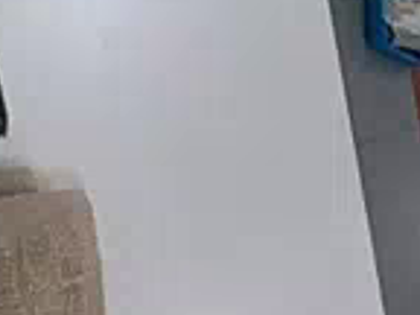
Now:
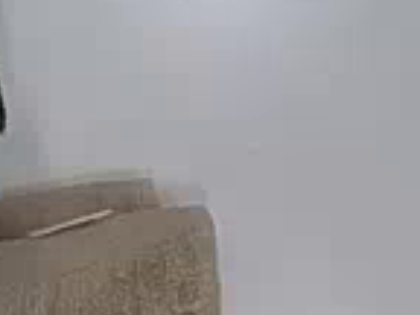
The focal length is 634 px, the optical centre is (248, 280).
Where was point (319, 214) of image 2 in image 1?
[189, 197]
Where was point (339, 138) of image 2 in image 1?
[203, 129]
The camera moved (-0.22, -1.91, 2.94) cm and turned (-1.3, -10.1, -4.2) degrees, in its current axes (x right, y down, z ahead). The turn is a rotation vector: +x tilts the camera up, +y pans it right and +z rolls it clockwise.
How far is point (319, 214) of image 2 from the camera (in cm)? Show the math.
Match in image 1: (189, 197)
Lens distortion: small
Without the rotation = (189, 197) rotated by (1.3, 10.1, 4.2) degrees = (308, 182)
Disparity in y = 182 - 214 = -32 px
Pixels from centre = 182 - 280 = -98 px
Depth = (focal length × move down - pixels from centre × move ahead) / disparity = (634 × (-1.91) - (-98) × 2.94) / (-32) = (-1210.94 - (-288.12)) / (-32) = -922.82 / (-32) = 28.8 cm
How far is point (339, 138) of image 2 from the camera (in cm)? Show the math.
Match in image 1: (203, 129)
Lens distortion: small
Without the rotation = (203, 129) rotated by (1.3, 10.1, 4.2) degrees = (327, 114)
Disparity in y = 114 - 138 = -24 px
Pixels from centre = 114 - 280 = -166 px
Depth = (focal length × move down - pixels from centre × move ahead) / disparity = (634 × (-1.91) - (-166) × 2.94) / (-24) = (-1210.94 - (-488.04)) / (-24) = -722.9 / (-24) = 30.1 cm
